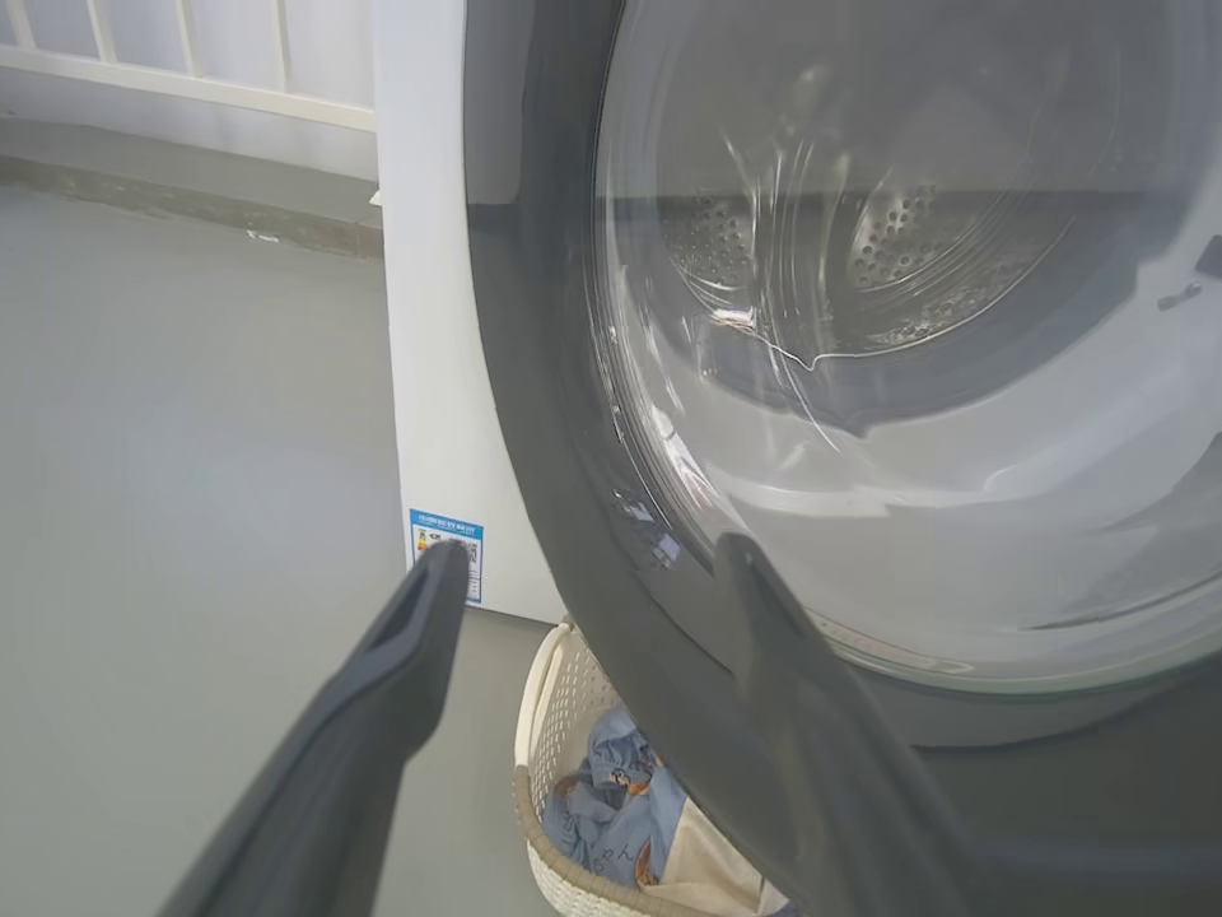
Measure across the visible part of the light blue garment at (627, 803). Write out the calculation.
Physical size ≈ 8.6 cm
Edge pixels: (577, 770), (673, 834)
Size in the image = √((673 - 577)² + (834 - 770)²) = 115 px
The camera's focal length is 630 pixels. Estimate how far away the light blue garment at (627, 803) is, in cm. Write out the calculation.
Depth = focal length · physical size / size in the image = 630 · 8.6 / 115 = 47.1 cm
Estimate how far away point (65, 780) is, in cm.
44.3
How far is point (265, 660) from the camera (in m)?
0.54
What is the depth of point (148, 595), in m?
0.57
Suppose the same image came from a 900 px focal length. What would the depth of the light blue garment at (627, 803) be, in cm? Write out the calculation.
Depth = focal length · physical size / size in the image = 900 · 8.6 / 115 = 67.3 cm
